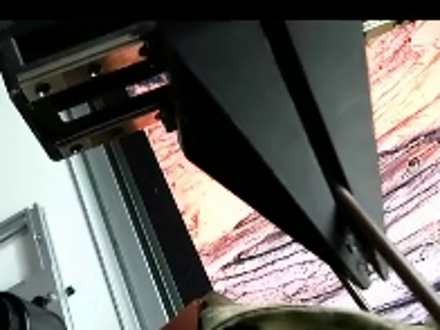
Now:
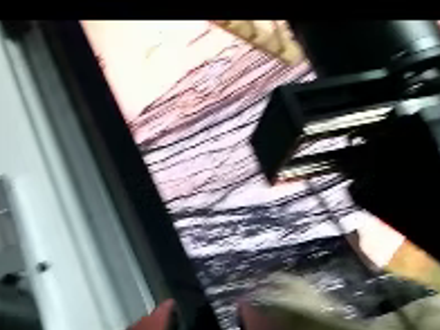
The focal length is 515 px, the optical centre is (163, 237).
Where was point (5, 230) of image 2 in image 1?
[36, 255]
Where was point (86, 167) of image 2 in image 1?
[113, 198]
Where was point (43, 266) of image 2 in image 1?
[71, 290]
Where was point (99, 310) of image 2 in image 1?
out of view
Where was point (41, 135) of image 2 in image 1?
[72, 168]
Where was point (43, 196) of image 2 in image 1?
[72, 225]
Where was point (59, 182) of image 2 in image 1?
[88, 212]
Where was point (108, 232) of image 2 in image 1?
[133, 260]
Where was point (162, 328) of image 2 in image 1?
on the gripper
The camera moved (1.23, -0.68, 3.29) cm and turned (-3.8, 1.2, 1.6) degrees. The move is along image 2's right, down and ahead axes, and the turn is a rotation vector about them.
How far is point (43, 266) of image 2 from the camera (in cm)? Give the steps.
Same point in image 1: (71, 290)
Lens distortion: small
Without the rotation = (71, 290) rotated by (3.8, -1.2, -1.6) degrees = (61, 259)
Shift in x = 61 - 43 = 18 px
Pixels from centre = 61 - 163 = -102 px
Depth = (focal length * move right - pixels from centre * move ahead) / shift = (515 * 1.23 - (-102) * 3.29) / 18 = (633.45 - (-335.58)) / 18 = 969.03 / 18 = 53.8 cm
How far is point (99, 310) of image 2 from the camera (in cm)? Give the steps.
Same point in image 1: out of view, so can't triangulate
Depth by eye ≈ 50.9 cm
